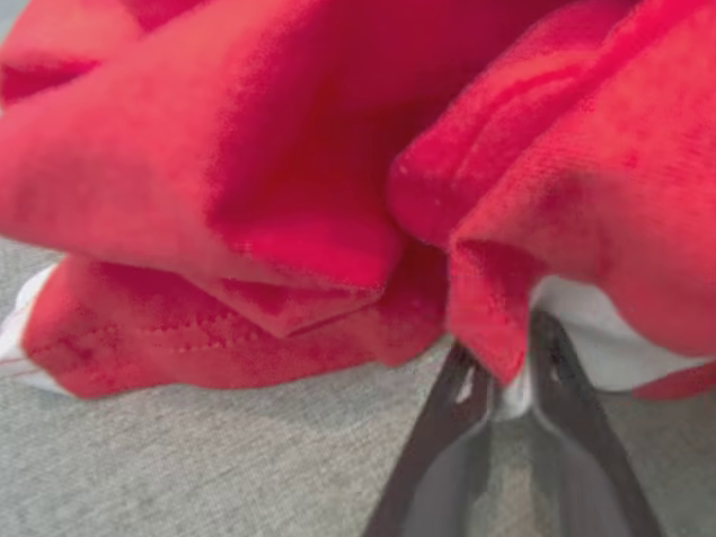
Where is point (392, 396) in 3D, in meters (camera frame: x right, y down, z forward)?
(0.007, 0.026, 0.113)

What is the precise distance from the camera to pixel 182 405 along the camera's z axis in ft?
0.401

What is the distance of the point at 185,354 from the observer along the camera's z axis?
118mm

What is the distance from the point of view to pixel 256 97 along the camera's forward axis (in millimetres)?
76

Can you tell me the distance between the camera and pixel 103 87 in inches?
3.18

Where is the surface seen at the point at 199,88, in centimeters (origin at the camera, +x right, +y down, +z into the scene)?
(-1.9, -2.3, 7.6)

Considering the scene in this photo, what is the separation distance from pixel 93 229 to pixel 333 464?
0.057 meters

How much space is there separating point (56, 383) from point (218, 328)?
0.037 meters

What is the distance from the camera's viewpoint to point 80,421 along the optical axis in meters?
0.126

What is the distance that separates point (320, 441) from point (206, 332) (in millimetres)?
31

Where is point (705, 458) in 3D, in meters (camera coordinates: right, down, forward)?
(0.065, 0.036, 0.091)

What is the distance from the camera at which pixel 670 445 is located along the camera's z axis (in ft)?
0.308

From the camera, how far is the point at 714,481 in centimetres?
8.8

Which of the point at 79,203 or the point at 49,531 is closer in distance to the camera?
the point at 79,203

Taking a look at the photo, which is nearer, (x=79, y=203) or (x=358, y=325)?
(x=79, y=203)

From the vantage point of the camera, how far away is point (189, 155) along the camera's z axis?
0.076 meters

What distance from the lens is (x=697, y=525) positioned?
3.35 inches

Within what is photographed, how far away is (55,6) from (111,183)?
60 mm

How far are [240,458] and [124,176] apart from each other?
0.059 metres

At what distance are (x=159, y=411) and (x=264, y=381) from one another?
0.89 inches

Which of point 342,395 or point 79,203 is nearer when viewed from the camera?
point 79,203
